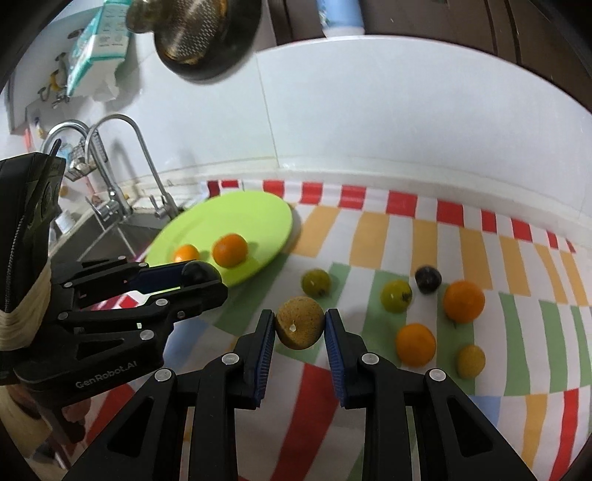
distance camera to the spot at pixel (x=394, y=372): 7 cm
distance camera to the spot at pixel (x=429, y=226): 26 cm
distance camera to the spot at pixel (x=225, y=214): 34 cm
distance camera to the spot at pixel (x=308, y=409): 14 cm
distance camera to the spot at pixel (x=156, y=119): 36 cm
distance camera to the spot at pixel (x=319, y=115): 28 cm
